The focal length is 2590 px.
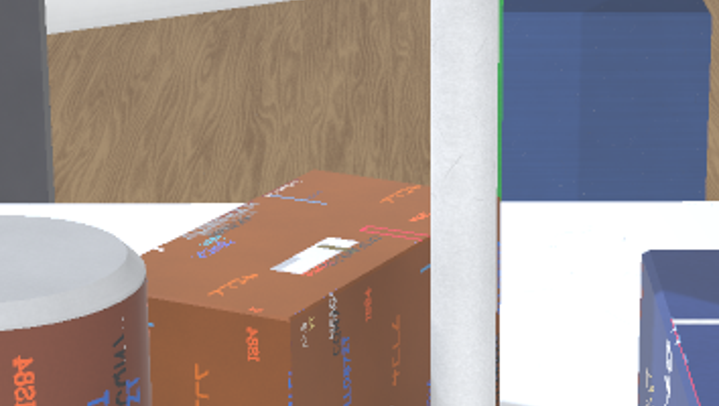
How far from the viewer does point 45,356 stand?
1.859 feet

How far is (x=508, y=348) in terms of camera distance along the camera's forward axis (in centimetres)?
85.5

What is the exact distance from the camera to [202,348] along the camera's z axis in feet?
2.24

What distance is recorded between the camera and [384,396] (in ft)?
2.36

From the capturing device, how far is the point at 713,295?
28.4 cm
